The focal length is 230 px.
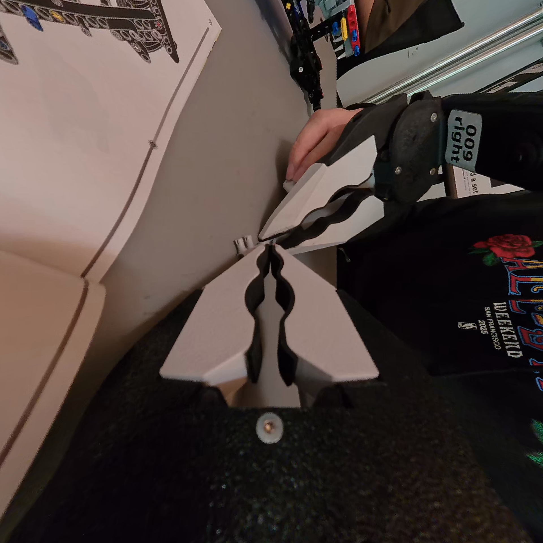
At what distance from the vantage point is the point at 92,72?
0.085m

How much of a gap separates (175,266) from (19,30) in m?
0.085

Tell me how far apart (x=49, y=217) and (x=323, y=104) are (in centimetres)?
38.9

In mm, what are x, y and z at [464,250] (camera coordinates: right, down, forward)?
(238, -25, 281)

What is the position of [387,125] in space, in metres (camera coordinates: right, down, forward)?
(0.079, -0.099, 0.155)

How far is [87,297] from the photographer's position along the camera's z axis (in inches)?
2.59

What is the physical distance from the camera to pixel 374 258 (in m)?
0.337

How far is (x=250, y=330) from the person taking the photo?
0.079m

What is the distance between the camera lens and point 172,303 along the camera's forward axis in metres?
0.104

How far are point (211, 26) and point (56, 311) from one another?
0.197m

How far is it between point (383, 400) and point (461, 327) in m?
0.256

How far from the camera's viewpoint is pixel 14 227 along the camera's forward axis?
2.47 inches

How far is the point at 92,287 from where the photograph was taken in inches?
2.74

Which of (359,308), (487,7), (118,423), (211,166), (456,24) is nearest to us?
(118,423)

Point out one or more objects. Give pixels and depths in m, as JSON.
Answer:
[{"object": "partly built black model", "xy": [305, 58], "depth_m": 0.245}]

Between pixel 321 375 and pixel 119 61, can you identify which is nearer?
pixel 321 375

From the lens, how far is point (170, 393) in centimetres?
6.0

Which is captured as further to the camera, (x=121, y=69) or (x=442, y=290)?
(x=442, y=290)
